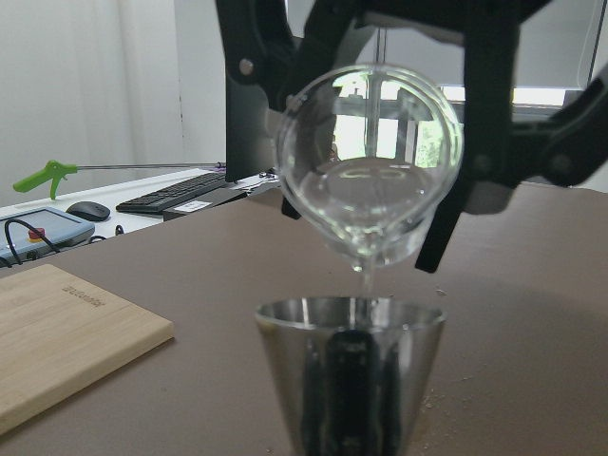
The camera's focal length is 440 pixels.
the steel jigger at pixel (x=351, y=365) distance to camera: 9.8 centimeters
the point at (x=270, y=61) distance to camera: 13.7 centimeters
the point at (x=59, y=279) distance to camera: 51.7 centimeters
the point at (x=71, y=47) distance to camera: 244.6 centimeters
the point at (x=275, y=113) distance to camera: 14.5 centimeters
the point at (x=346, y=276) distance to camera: 58.2 centimeters
